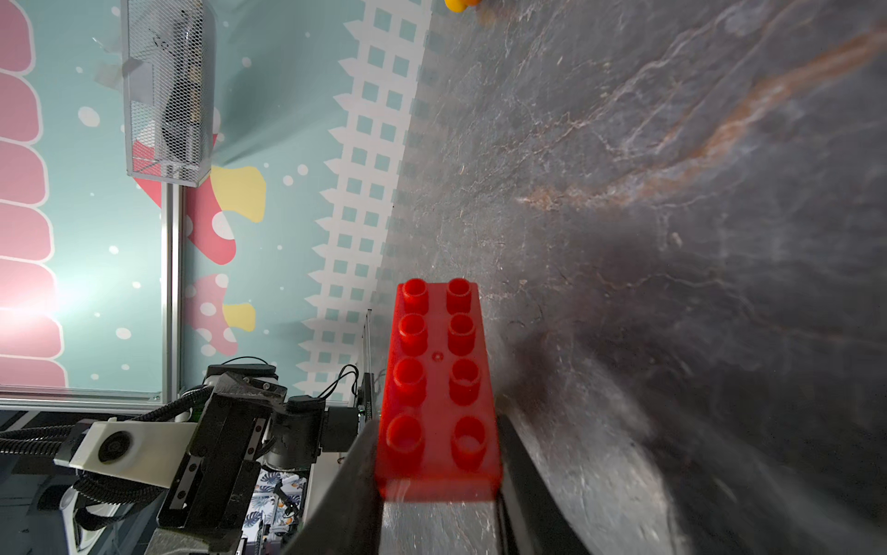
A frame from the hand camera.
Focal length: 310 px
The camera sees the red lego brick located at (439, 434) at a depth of 8.0 cm.
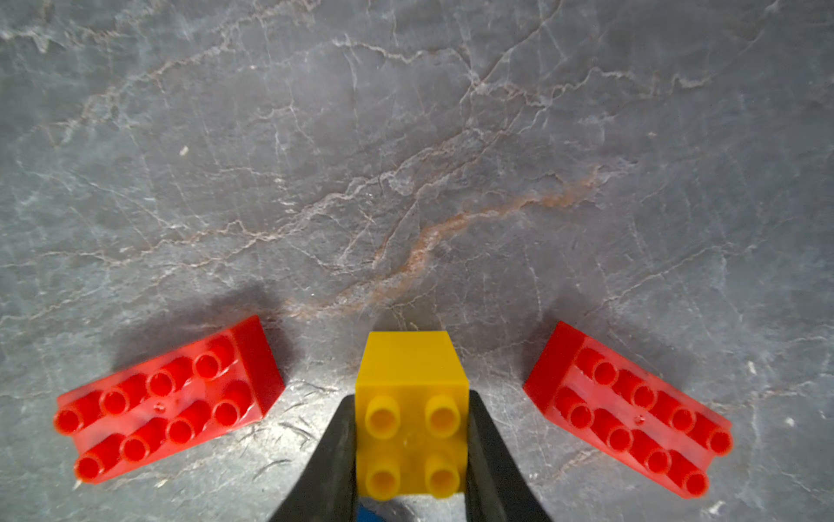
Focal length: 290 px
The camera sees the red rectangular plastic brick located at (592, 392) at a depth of 10.5 cm.
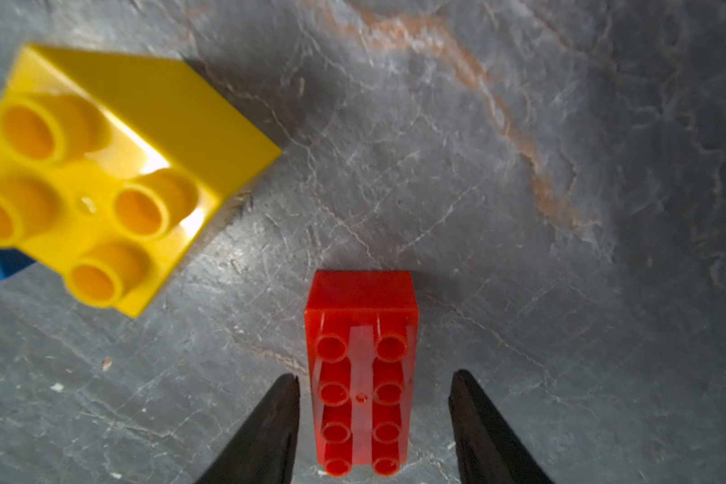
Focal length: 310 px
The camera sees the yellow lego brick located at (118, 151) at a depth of 4.7 cm.
